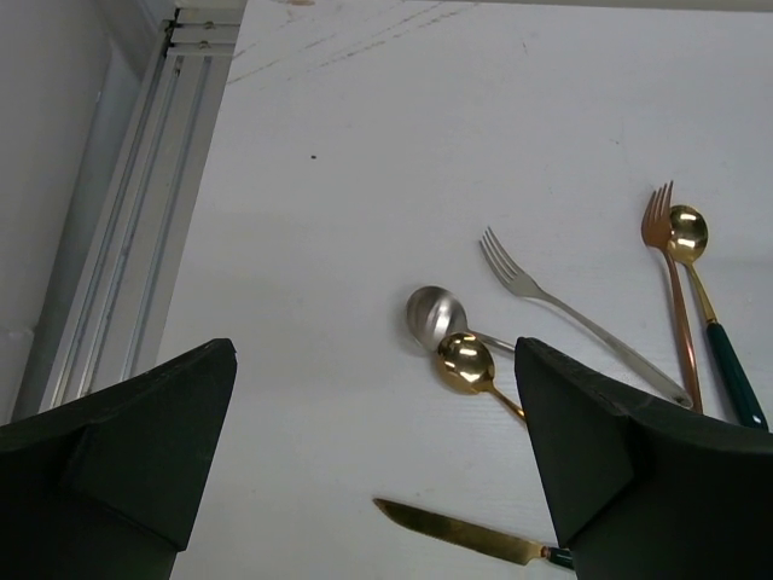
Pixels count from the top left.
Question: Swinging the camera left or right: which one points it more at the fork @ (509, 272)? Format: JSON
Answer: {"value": "right"}

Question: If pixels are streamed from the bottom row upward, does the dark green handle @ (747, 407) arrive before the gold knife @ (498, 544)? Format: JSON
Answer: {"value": "no"}

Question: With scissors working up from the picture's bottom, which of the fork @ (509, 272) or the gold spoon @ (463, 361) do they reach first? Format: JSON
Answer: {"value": "the gold spoon"}

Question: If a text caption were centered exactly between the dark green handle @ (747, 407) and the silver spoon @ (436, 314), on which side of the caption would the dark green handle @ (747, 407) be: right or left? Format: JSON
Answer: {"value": "right"}

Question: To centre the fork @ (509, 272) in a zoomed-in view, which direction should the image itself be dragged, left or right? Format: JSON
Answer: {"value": "left"}

